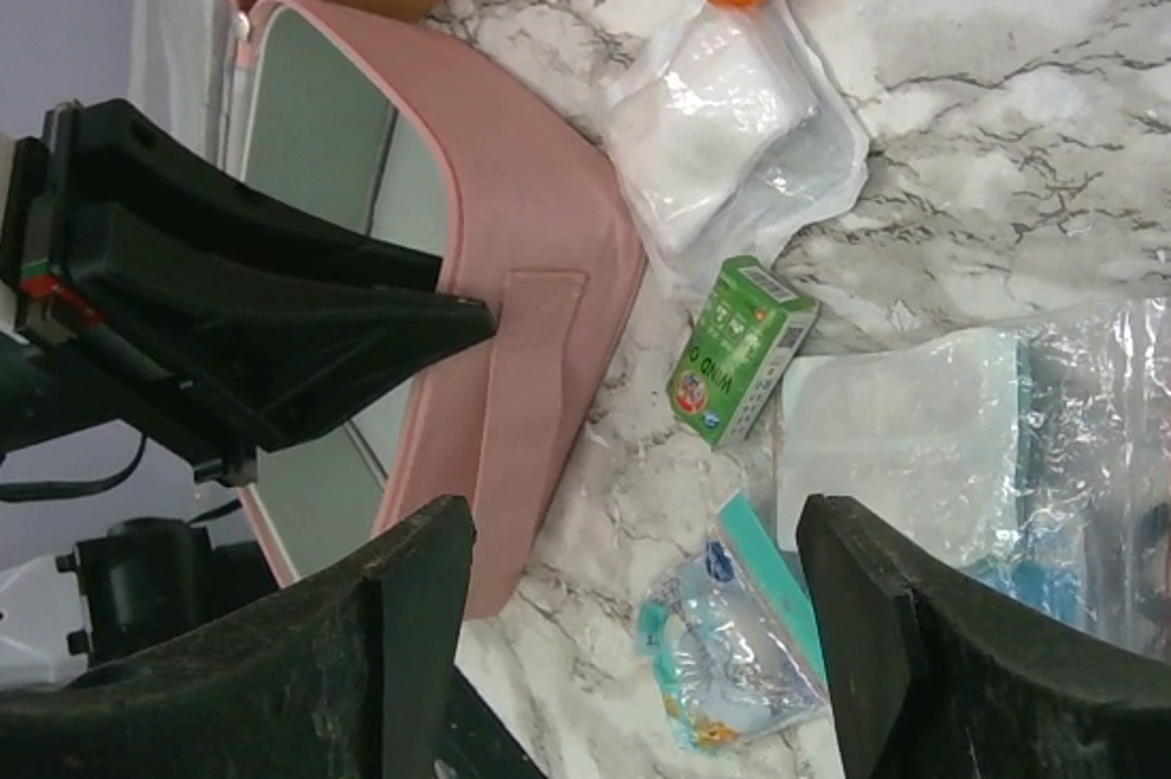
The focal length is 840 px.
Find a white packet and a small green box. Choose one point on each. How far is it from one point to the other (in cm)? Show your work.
White packet: pixel (737, 147), depth ~ 26.9 cm
Small green box: pixel (754, 318), depth ~ 27.0 cm
Gap in the image plane ~ 5.5 cm
Depth gap = 27.0 - 26.9 = 0.1 cm
Total distance = sqrt(gap in the image plane**2 + depth gap**2) = sqrt(5.5**2 + 0.1**2) = 5.5 cm
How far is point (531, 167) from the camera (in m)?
0.304
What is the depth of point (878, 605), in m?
0.100
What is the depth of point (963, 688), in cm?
7.4
